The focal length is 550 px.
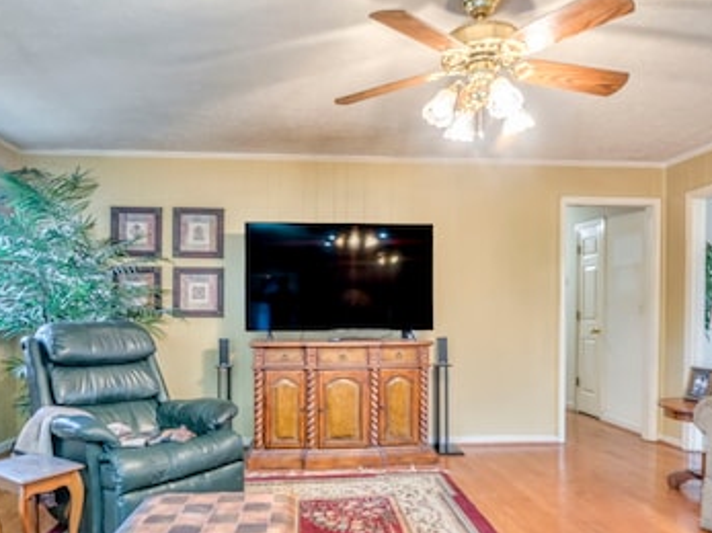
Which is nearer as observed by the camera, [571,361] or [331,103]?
[331,103]

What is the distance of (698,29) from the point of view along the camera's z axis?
2.61 metres

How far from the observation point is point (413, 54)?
2.78m

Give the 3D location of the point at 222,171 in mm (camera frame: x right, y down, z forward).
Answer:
(-1103, -758, 4509)

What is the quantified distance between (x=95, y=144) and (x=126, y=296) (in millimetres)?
1212

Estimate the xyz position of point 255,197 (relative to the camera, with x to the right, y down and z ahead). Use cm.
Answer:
(-84, -54, 452)

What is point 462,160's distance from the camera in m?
4.75

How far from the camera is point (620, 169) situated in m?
4.91

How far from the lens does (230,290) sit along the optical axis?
4.45 metres

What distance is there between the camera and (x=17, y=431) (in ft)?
13.2

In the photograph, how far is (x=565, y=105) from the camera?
3.50 meters

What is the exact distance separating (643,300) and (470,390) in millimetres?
1737

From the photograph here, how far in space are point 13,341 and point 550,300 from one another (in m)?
4.31

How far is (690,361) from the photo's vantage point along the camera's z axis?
14.5 feet

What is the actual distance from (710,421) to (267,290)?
288 centimetres

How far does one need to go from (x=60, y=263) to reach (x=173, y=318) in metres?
1.03

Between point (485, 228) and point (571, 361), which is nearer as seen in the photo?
point (485, 228)

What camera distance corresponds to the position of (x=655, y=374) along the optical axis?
15.4 feet

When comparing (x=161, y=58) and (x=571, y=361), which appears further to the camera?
(x=571, y=361)

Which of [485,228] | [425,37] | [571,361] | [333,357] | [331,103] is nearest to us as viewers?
[425,37]

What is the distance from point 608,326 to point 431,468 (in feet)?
8.74

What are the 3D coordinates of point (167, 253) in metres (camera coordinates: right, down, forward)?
(-1.54, -0.09, 4.40)

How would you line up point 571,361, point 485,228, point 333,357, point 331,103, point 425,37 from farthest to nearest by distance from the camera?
point 571,361
point 485,228
point 333,357
point 331,103
point 425,37
